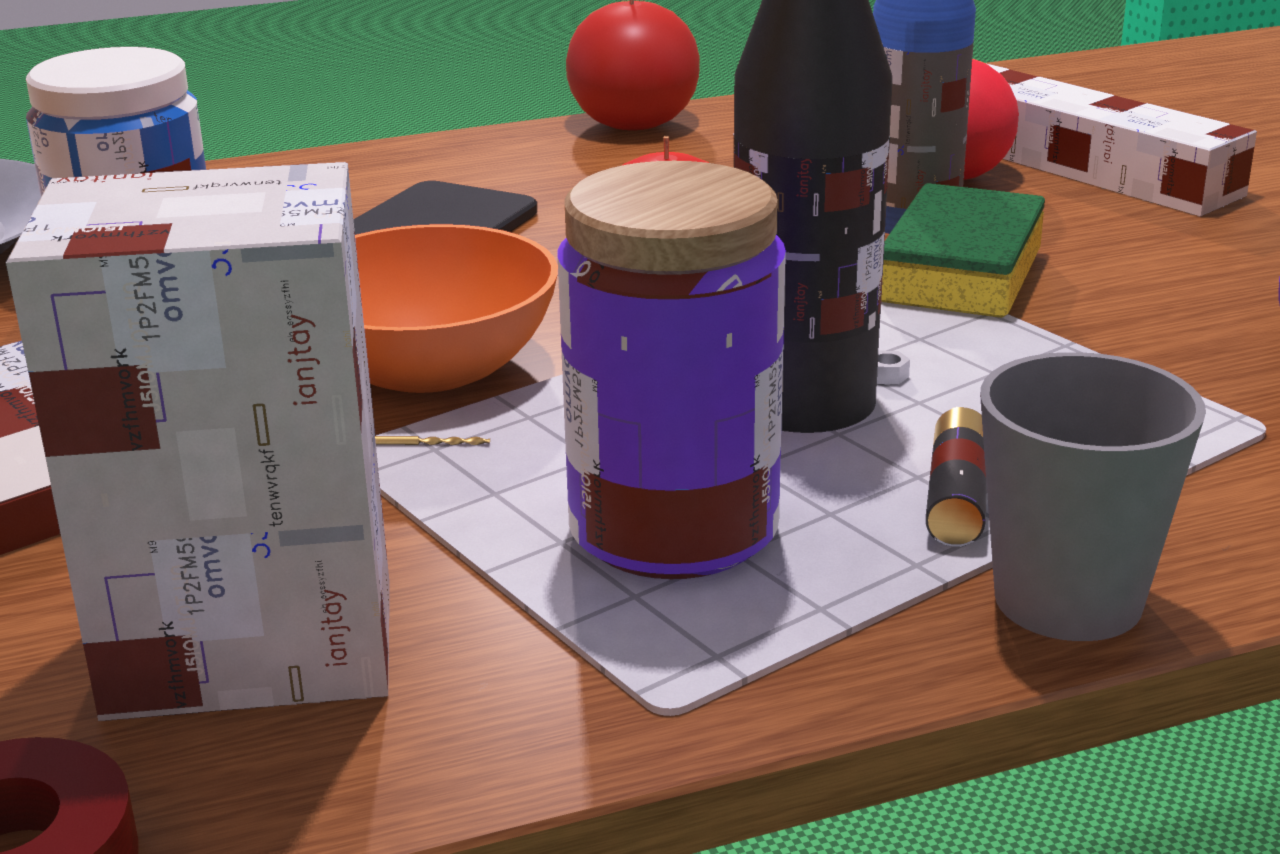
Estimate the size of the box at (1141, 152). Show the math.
Real size ≈ 12.9 cm
Edge pixels: (1018, 121), (1249, 179)
Size in the image = sqrt((1249 - 1018)^2 + (179 - 121)^2) = 238 px
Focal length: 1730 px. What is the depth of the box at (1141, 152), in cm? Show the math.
Distance from the camera = focal length * real size / size in the image = 1730 * 12.9 / 238 = 93.8 cm
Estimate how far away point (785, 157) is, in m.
0.64
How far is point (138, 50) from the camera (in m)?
0.84
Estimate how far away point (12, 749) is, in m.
0.50
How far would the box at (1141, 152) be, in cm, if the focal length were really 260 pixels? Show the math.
Distance from the camera = focal length * real size / size in the image = 260 * 12.9 / 238 = 14.1 cm
